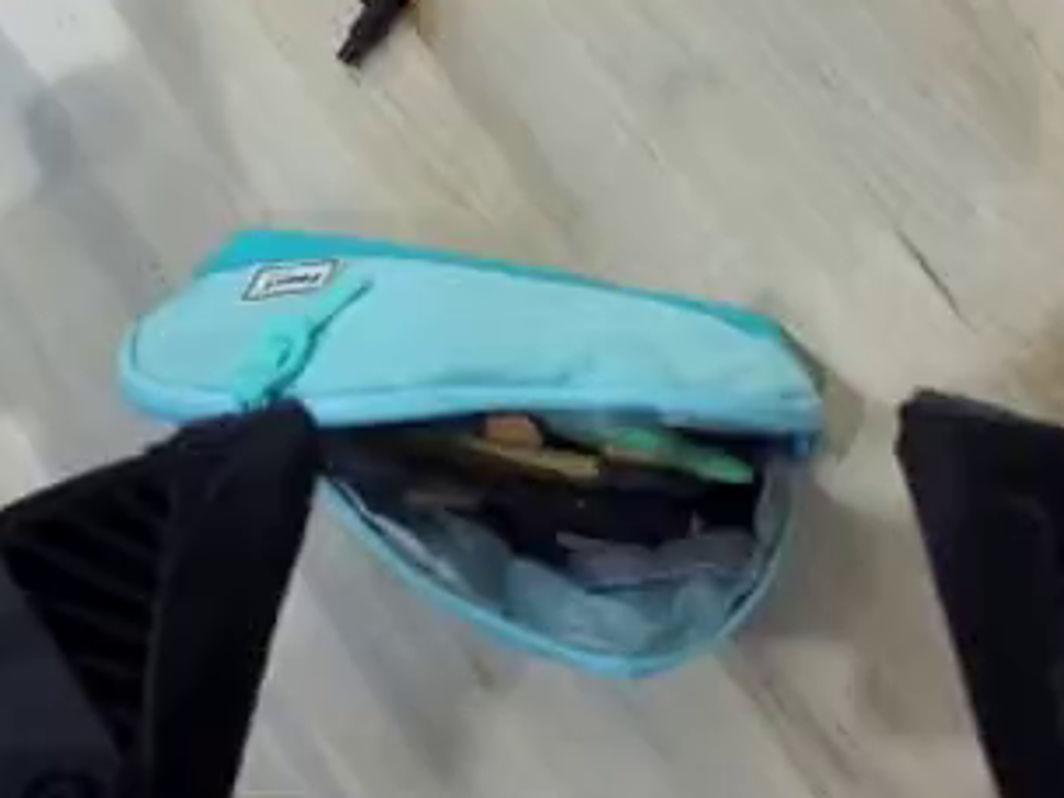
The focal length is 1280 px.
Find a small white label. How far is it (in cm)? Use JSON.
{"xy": [299, 274], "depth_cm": 42.9}
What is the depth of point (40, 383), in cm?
51.5
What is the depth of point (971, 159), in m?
0.412
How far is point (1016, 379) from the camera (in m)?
0.408
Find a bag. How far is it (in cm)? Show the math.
Position in the image: (589, 537)
Endpoints: (137, 325), (785, 528)
Size in the image = √((785 − 137)² + (528 − 325)²) = 679 px
Actual size ≈ 22.5 cm
Distance = focal length × actual size / size in the image = 1280 × 22.5 / 679 = 42.4 cm
